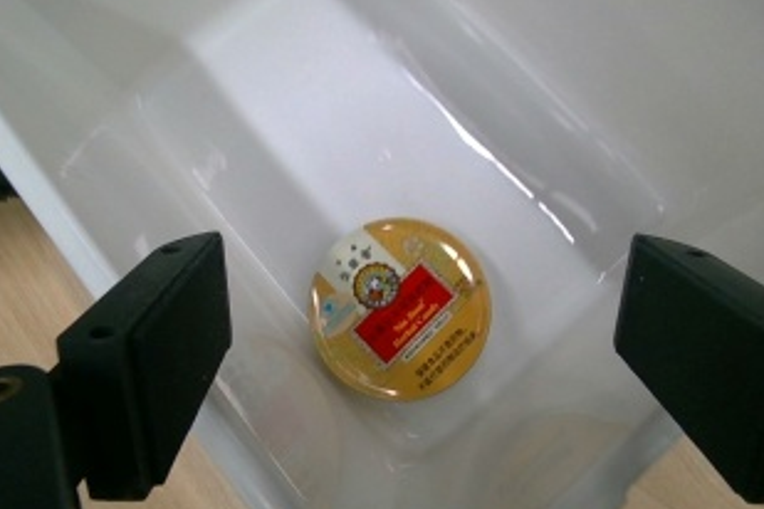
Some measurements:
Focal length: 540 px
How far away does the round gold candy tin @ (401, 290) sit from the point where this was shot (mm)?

About 212 mm from the camera.

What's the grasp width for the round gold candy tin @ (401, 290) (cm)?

It's about 7.0 cm across.

